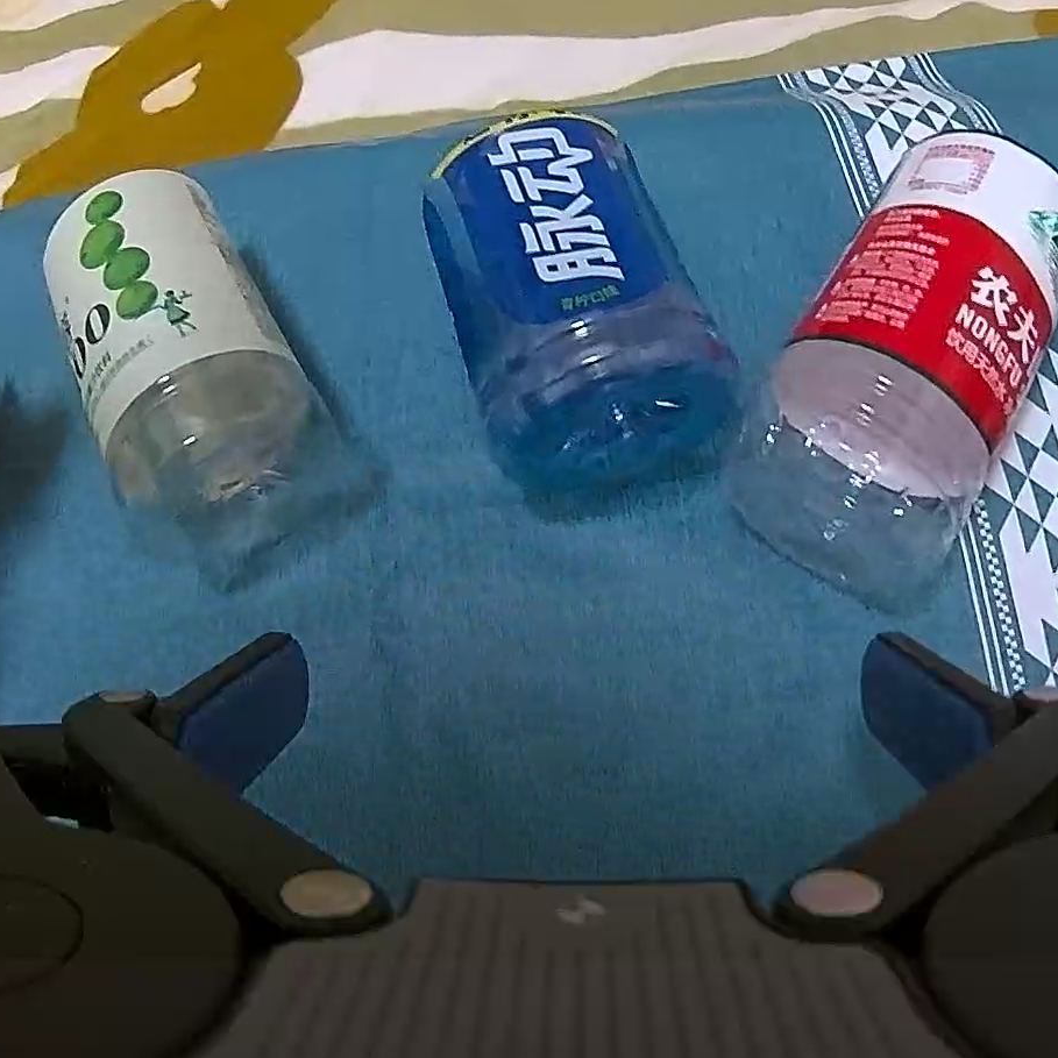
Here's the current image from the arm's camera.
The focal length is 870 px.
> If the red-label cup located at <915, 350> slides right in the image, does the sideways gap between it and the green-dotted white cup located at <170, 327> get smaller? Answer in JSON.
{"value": "no"}
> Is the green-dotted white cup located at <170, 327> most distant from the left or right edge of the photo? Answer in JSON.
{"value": "right"}
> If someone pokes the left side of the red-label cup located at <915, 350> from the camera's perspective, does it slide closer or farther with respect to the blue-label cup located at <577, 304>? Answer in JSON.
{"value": "farther"}
